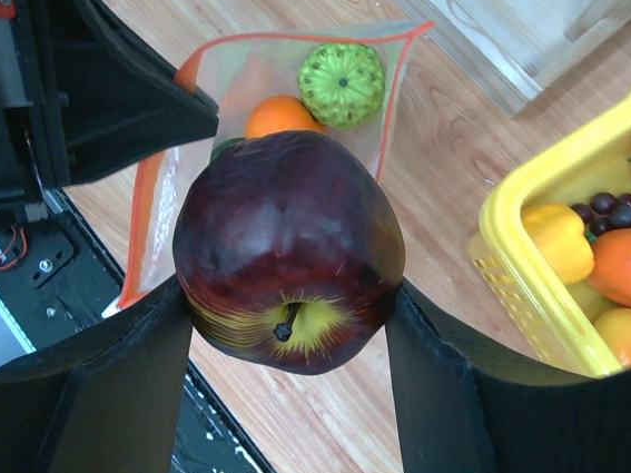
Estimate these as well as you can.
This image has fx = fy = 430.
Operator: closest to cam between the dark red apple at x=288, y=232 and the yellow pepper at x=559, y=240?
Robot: the dark red apple
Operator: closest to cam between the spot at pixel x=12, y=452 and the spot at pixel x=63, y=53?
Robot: the spot at pixel x=12, y=452
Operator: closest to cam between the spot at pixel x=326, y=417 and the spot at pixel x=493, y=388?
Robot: the spot at pixel x=493, y=388
